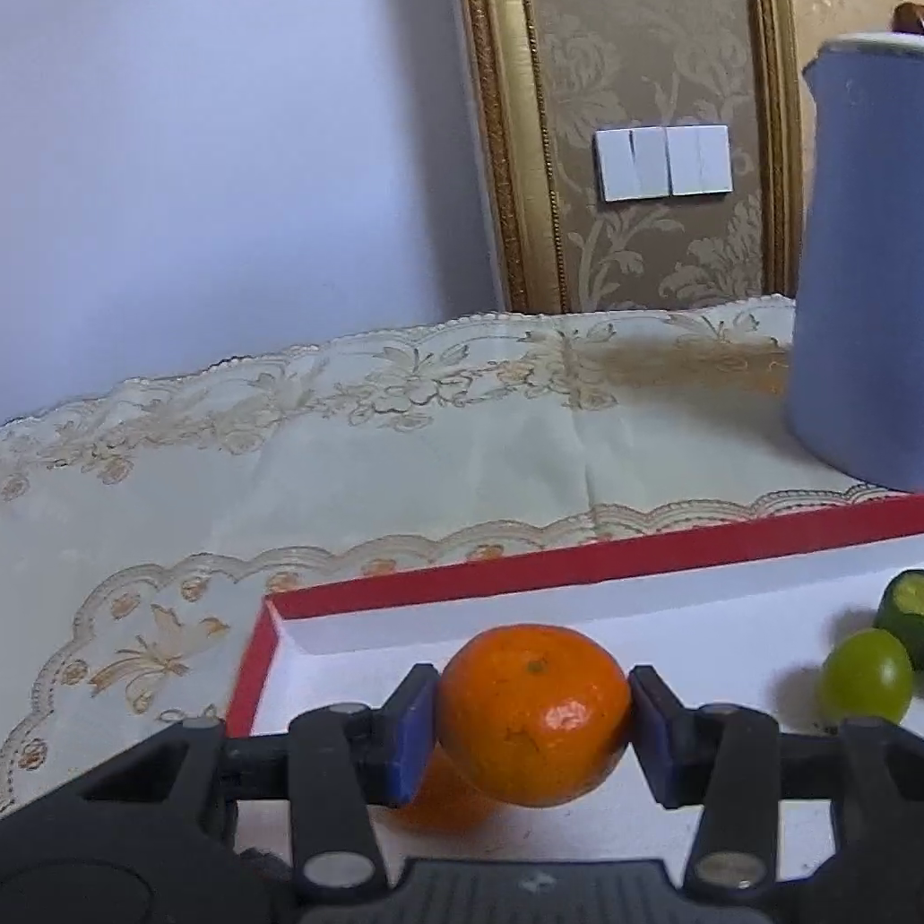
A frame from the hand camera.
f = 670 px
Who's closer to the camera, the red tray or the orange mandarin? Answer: the orange mandarin
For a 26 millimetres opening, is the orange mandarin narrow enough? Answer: no
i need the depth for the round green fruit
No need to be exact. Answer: approximately 193 millimetres
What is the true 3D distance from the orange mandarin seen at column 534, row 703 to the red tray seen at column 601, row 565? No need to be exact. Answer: approximately 136 millimetres
